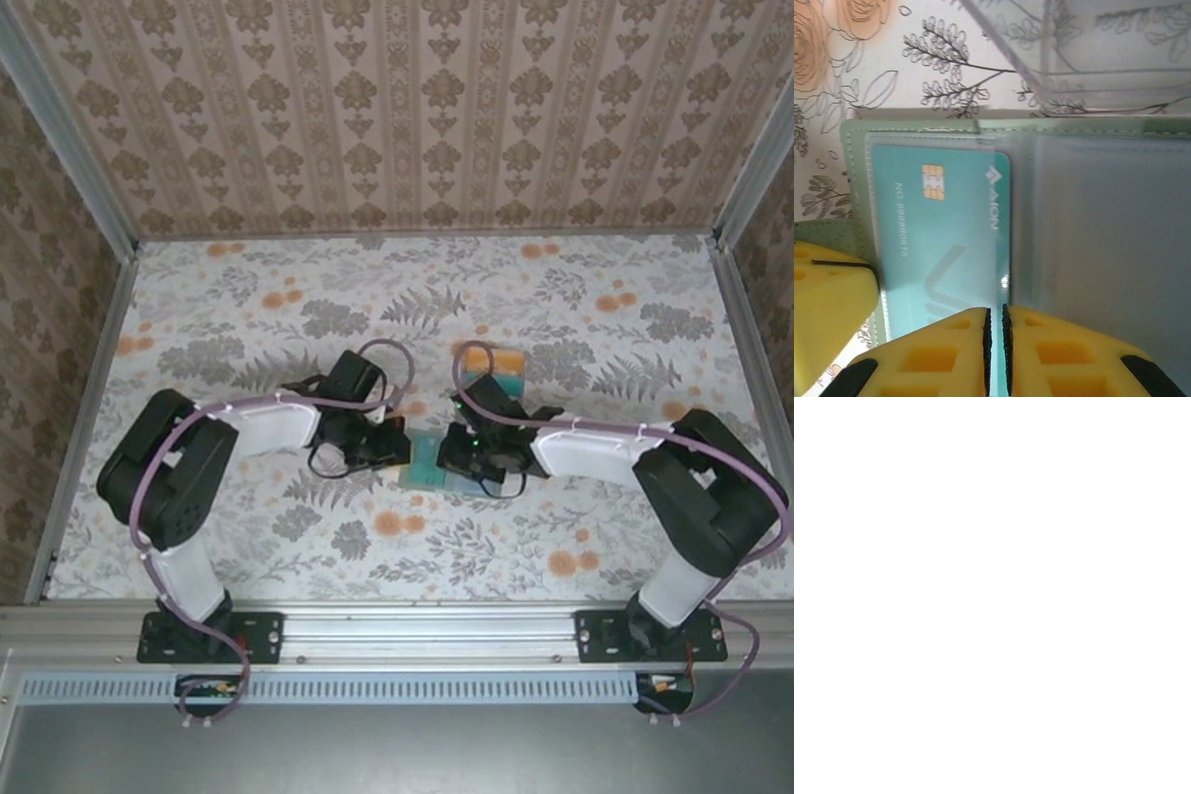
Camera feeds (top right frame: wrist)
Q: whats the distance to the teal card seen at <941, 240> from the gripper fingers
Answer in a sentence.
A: The separation between the fingertips and the teal card seen at <941, 240> measures 3.2 centimeters.
